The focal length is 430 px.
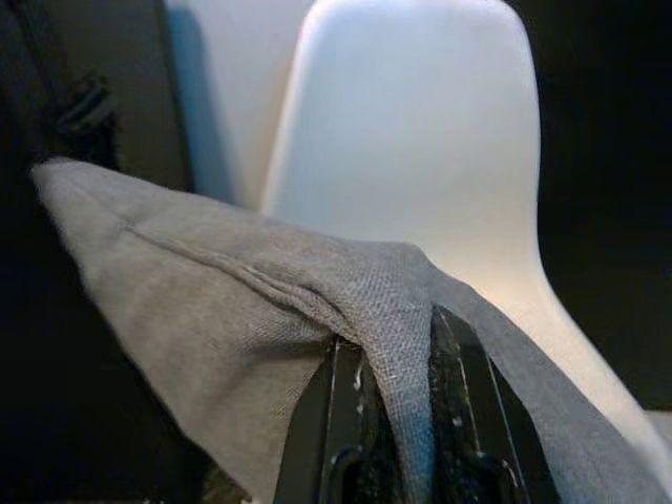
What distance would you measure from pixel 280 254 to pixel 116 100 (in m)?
0.380

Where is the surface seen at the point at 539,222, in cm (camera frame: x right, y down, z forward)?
(29.5, -4.7, 63.9)

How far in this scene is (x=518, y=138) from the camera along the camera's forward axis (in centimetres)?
55.0

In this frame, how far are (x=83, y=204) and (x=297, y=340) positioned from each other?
0.561 feet

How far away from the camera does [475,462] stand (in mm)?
66

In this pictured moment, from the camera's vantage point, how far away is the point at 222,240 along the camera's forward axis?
14.8cm

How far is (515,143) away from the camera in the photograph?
0.552m

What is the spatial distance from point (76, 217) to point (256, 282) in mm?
152

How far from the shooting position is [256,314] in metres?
0.117

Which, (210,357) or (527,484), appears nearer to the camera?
(527,484)

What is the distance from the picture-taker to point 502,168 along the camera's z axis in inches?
22.24

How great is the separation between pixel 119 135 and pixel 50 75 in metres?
0.095

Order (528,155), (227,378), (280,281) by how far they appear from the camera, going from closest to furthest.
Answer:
1. (280,281)
2. (227,378)
3. (528,155)

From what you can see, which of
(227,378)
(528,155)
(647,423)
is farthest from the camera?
(528,155)

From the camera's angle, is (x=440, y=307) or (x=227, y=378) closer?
(x=440, y=307)

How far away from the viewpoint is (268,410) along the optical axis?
0.121 metres

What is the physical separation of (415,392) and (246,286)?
6.4 cm

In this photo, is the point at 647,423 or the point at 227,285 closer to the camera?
the point at 227,285

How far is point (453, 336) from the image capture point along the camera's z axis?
8.5 cm

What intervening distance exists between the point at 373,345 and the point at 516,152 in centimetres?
54.5

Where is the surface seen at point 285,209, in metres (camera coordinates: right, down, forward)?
(-0.062, -0.051, 0.503)

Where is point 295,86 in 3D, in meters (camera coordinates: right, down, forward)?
(-0.045, -0.176, 0.456)

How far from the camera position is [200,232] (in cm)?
16.1
